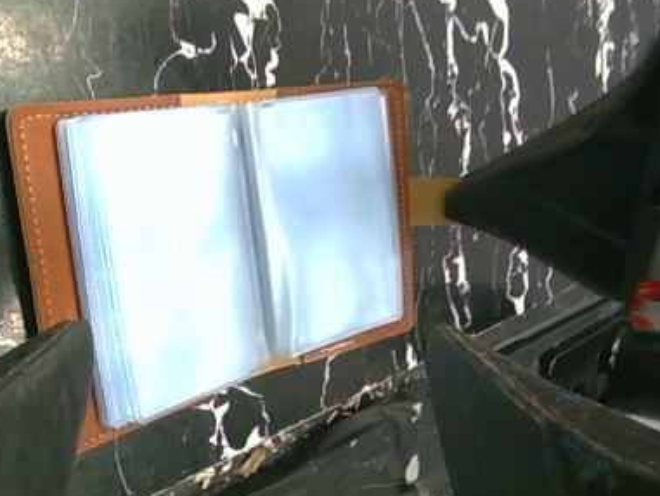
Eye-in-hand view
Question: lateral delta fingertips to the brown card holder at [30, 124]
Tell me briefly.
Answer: Just about 0.063 m to the left.

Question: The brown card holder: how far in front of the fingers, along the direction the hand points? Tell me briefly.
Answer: 0.065 m or so.

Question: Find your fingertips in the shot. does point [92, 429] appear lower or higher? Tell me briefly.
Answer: In the shot, point [92, 429] appears lower than the fingertips.

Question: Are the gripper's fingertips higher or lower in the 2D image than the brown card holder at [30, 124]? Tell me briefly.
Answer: The gripper's fingertips are lower in the 2D image.

